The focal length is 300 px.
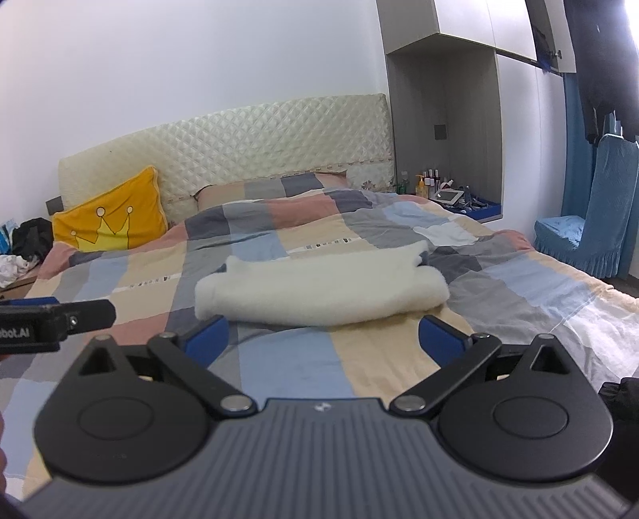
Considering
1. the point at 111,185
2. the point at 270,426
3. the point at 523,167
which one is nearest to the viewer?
the point at 270,426

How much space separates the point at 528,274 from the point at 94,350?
2.300 feet

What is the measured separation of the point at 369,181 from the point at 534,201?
0.98 meters

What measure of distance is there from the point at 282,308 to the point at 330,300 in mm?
88

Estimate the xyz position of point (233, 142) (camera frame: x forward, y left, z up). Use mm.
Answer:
(1275, 431, 493)

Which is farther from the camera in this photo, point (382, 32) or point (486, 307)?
point (382, 32)

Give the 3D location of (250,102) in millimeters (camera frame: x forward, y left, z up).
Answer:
(1304, 369, 719)

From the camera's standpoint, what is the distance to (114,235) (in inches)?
41.31

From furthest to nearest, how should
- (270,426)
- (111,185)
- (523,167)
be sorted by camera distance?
(523,167) > (111,185) > (270,426)

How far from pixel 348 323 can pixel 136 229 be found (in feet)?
3.44

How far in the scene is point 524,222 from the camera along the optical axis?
4.599ft

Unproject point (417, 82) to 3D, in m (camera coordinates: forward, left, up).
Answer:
(1.411, -0.509, 0.917)

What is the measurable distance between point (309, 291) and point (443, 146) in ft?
4.73

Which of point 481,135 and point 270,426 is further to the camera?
point 481,135

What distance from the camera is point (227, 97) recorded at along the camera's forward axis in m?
1.27

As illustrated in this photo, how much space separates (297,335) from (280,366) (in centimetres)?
8.0

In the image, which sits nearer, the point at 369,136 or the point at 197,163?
the point at 197,163

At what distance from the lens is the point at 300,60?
4.278 ft

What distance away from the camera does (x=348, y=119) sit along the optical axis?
137.8 cm

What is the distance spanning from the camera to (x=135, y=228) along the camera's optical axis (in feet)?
3.56

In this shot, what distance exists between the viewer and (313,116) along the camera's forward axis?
4.372 ft

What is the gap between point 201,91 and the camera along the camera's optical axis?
122.6 centimetres

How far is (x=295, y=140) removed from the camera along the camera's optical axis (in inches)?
52.75
